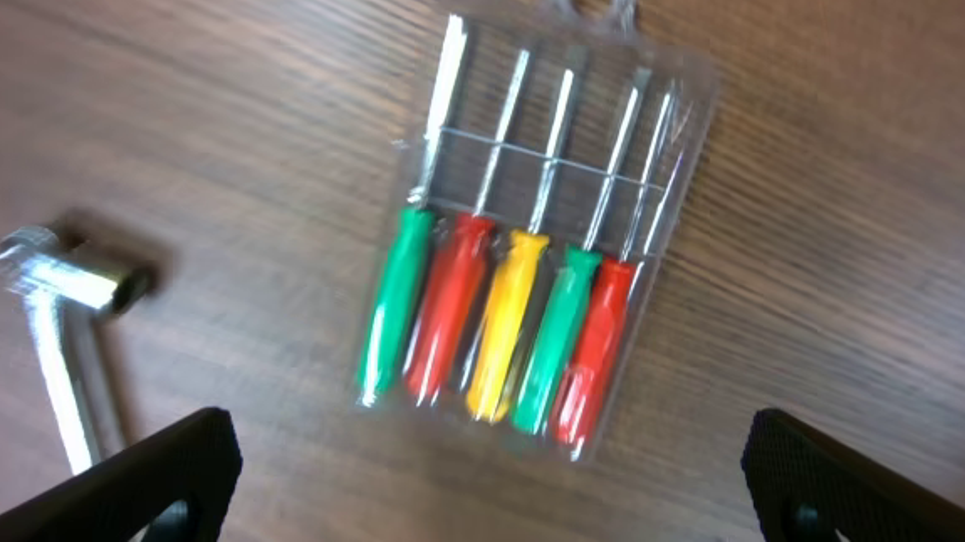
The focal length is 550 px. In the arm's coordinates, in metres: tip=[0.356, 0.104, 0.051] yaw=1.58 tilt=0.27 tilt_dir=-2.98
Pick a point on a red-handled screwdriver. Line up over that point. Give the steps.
Red-handled screwdriver: pixel (586, 376)
Where the gripper would land: (501, 317)
Error right in the image ≈ 0.025 m
Error up in the image ≈ -0.016 m
Image right, in the arm's axes = (cos(yaw), sin(yaw)) = (cos(1.58), sin(1.58)) = (-0.009, 1.000)
Image up, in the arm's axes = (-sin(yaw), cos(yaw)) = (-1.000, -0.009)
Move = error right · image right + error up · image up = 0.025 · (-0.009, 1.000) + (-0.016) · (-1.000, -0.009) = (0.016, 0.025) m
Target = tip + move = (0.356, 0.104) + (0.016, 0.025) = (0.372, 0.129) m
Length of the move = √(0.016² + 0.025²) = 0.030 m
Lined up already (within 0.02 m)? 0.030 ≥ 0.02, so no
